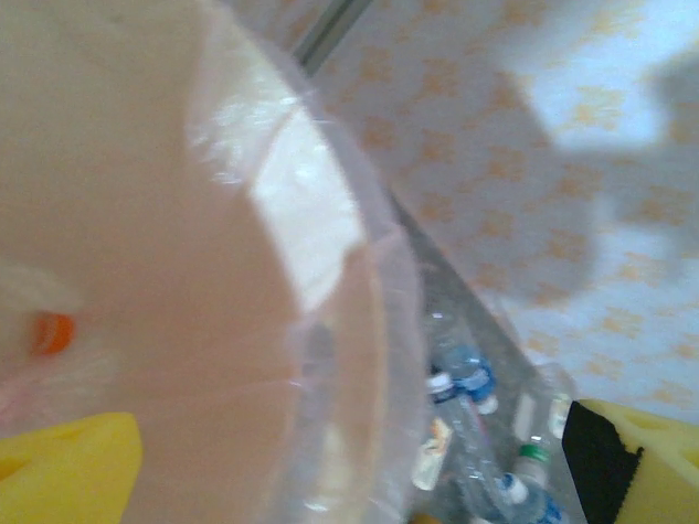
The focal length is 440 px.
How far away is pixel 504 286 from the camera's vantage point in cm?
68.6

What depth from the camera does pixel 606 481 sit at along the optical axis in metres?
0.078

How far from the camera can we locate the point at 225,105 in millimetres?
181

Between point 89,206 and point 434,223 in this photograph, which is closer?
point 89,206

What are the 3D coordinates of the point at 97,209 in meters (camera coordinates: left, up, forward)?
(0.152, 0.032, 0.259)

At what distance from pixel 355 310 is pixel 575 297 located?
1.883 ft

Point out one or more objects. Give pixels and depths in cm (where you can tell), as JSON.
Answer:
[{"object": "orange-capped bottle", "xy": [46, 333]}, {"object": "pinkish bin", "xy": [362, 284], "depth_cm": 16.5}]

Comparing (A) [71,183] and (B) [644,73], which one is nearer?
(A) [71,183]

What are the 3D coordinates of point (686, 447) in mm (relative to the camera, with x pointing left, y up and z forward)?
(-53, -29, 68)

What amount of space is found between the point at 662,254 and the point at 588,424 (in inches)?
22.73

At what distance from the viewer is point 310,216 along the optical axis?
181mm

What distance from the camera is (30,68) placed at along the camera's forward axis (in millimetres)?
179

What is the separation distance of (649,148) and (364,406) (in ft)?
1.675

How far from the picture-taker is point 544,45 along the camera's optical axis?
487 millimetres

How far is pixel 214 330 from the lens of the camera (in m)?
0.244

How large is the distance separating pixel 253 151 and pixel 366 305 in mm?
83

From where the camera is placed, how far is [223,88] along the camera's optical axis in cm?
17.7

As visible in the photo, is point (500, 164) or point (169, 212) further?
point (500, 164)
